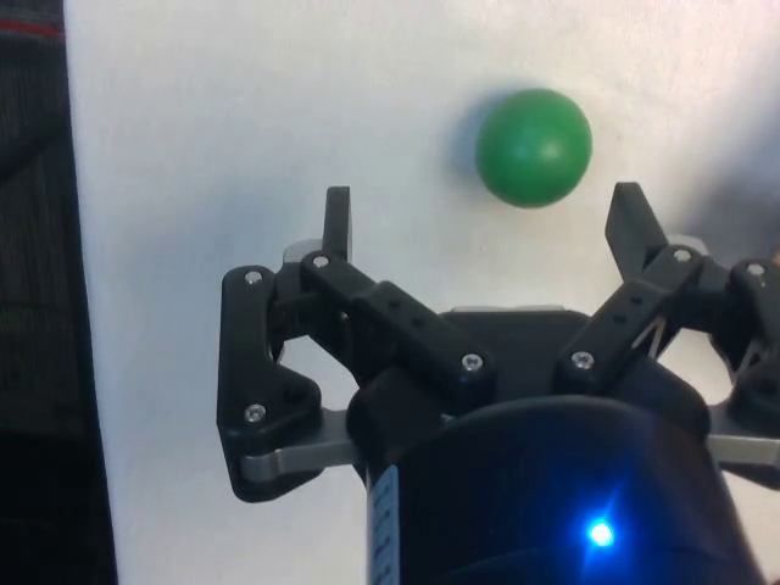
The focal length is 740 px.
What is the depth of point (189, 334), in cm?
35.7
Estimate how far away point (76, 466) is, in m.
1.43
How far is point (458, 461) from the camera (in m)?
0.12
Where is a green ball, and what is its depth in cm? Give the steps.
Pixel: (534, 143)
Endpoints: (534, 89), (534, 206)
Span in the image = 206 − 89 = 117 px
True span ≈ 4.2 cm
Depth = focal length × true span ÷ span in the image = 740 × 4.2 ÷ 117 = 26.6 cm
